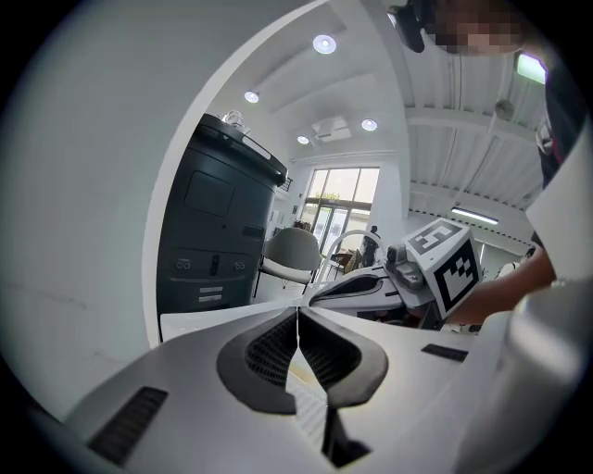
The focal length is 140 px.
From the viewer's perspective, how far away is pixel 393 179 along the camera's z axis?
3896mm

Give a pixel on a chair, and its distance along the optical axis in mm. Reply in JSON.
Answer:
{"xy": [291, 252], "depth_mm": 915}

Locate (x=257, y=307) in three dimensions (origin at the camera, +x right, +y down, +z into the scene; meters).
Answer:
(-0.119, 0.215, 0.399)

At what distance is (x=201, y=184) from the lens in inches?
15.08

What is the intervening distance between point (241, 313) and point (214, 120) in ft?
1.837

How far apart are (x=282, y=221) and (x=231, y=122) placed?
640.6cm

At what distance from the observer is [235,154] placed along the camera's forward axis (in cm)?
43.5

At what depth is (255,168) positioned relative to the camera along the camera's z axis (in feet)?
1.696

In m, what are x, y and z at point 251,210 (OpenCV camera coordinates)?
(-0.184, -0.116, 0.562)

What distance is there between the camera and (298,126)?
15.684ft

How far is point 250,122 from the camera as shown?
4.374 meters

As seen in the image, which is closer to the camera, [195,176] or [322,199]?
[195,176]

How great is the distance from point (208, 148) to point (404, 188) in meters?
3.327

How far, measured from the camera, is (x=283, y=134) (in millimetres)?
5367

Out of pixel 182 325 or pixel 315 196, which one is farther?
pixel 315 196

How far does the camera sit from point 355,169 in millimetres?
4960

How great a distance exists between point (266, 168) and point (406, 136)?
194.3 centimetres

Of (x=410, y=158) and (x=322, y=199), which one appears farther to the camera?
(x=322, y=199)
